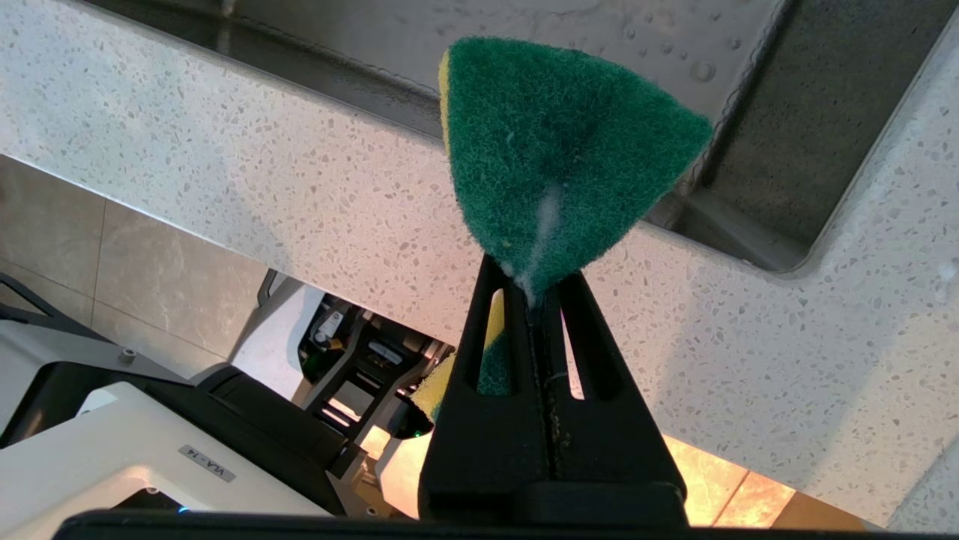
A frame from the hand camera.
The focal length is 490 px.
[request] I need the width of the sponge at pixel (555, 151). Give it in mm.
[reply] 50 mm.
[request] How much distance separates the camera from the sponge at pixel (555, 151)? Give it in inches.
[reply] 3.9 in.
